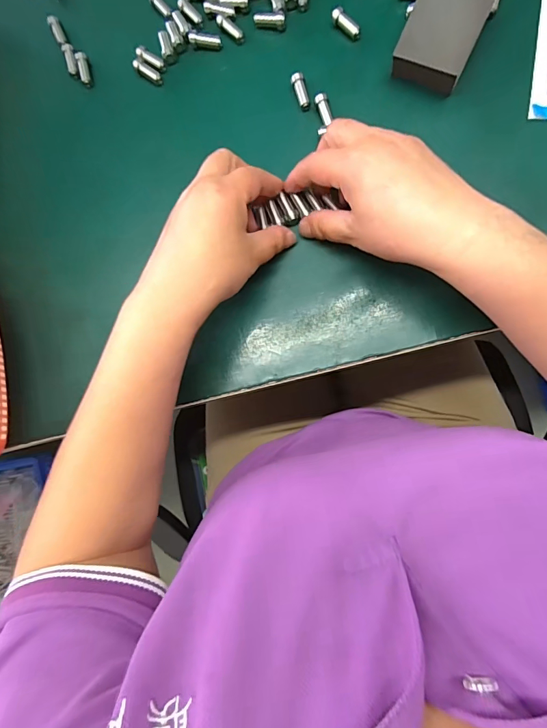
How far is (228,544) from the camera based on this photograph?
0.21 metres

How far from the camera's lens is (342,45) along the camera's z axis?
0.33 meters

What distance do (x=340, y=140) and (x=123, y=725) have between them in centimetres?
32.2

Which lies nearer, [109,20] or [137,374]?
[137,374]

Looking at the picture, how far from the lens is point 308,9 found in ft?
1.09

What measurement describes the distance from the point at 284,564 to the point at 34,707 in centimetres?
11.9

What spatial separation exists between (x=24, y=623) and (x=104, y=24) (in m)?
0.46

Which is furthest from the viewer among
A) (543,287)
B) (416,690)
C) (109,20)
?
(109,20)

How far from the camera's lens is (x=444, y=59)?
286 millimetres

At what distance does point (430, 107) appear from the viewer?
31.3 cm

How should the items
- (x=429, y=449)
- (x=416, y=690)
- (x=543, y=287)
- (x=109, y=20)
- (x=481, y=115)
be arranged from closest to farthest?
(x=416, y=690)
(x=543, y=287)
(x=429, y=449)
(x=481, y=115)
(x=109, y=20)

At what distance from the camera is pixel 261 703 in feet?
0.50

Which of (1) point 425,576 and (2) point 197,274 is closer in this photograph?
(1) point 425,576

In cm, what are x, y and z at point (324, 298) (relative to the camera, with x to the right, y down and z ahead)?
(3.9, -5.1, 30.3)

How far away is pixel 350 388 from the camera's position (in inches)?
19.58

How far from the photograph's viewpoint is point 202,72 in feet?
1.11

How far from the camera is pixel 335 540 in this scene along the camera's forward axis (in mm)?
200

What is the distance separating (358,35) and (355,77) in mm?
35

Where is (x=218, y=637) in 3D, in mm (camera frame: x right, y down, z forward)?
(-24, 121, 175)

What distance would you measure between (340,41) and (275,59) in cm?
5.5

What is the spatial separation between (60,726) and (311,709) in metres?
0.10

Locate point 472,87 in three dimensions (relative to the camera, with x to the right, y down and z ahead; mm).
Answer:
(154, -216, 308)

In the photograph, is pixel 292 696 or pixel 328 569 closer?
pixel 292 696
